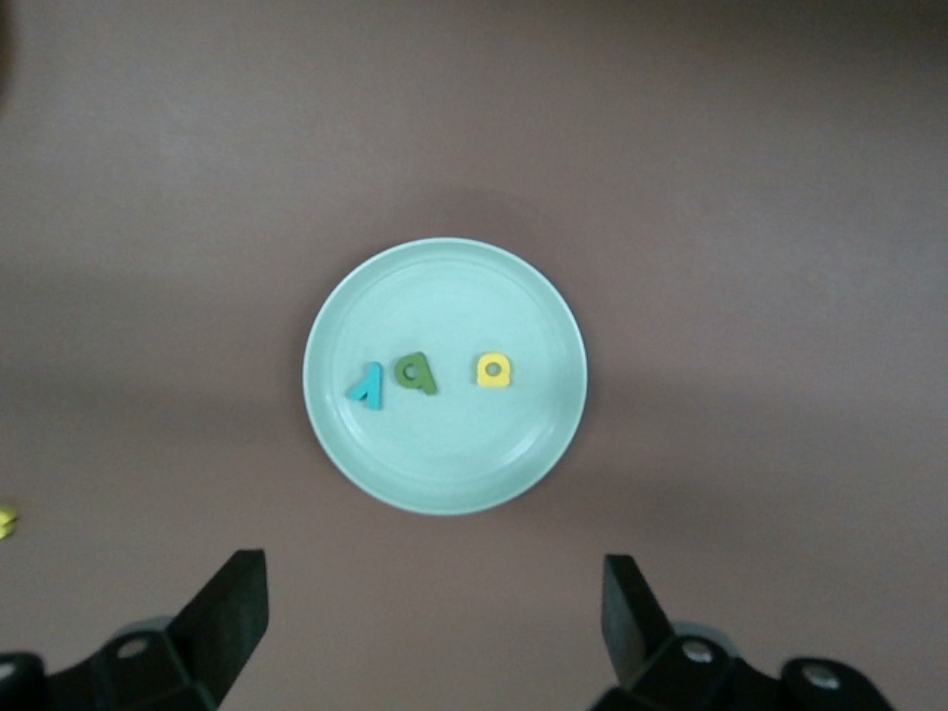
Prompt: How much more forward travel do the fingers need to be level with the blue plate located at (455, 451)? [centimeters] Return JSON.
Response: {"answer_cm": 26.5}

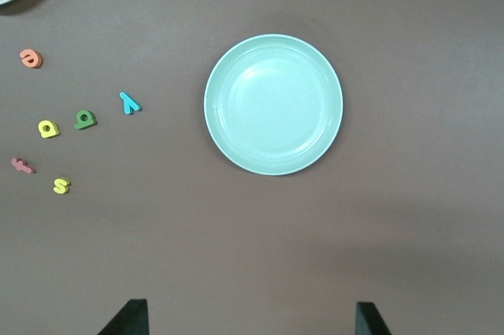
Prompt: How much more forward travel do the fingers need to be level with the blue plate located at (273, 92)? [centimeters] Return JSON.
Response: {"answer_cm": 37.6}

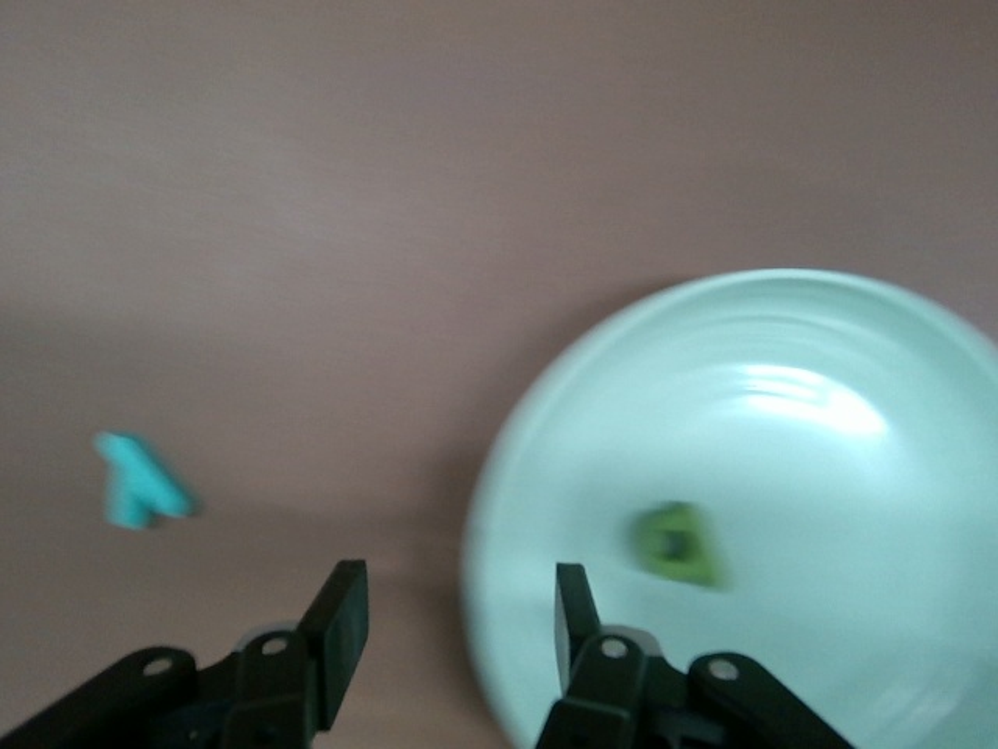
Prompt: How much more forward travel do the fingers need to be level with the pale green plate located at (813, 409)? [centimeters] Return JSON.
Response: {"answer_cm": 5.2}

